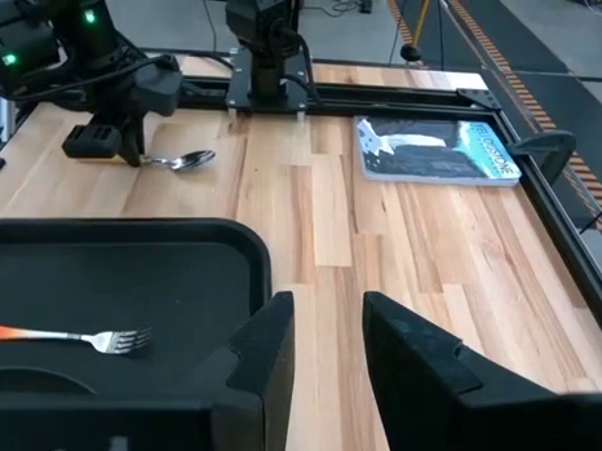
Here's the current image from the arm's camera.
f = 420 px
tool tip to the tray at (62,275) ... 40.2 cm
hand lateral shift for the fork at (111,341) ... 17.6 cm to the left
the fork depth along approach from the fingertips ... 22.3 cm
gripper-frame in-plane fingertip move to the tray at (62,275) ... 24.8 cm to the left / 13.2 cm down
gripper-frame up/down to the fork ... 16.6 cm down
